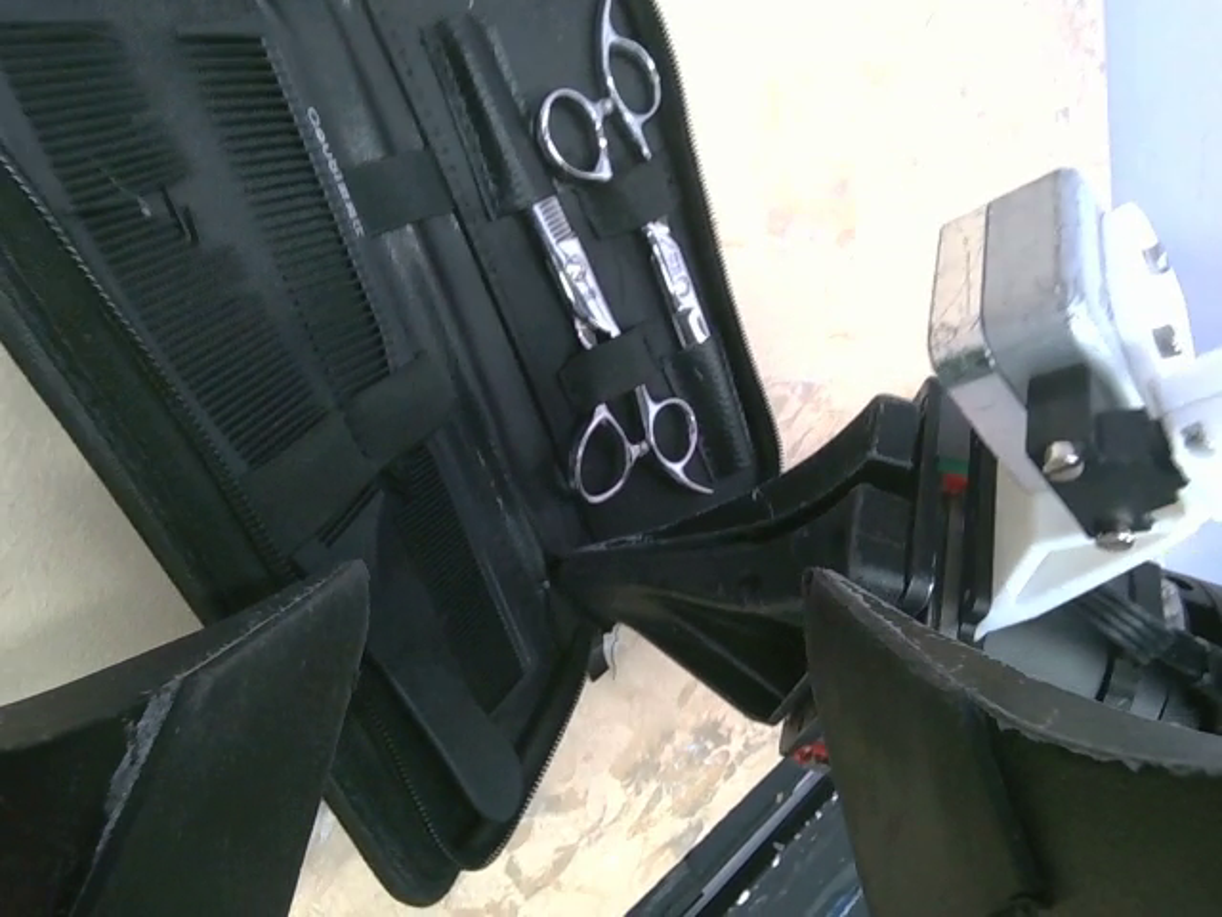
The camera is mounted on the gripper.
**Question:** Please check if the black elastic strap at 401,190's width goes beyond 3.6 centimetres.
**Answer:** No.

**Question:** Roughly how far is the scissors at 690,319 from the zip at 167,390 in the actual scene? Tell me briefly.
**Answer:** Roughly 16.8 centimetres in a straight line.

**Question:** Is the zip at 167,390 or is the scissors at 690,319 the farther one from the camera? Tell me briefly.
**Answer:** Farther: the scissors

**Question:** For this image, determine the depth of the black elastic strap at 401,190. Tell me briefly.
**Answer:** 20.1 centimetres.

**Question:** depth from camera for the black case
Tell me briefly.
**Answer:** Depth: 17.4 centimetres.

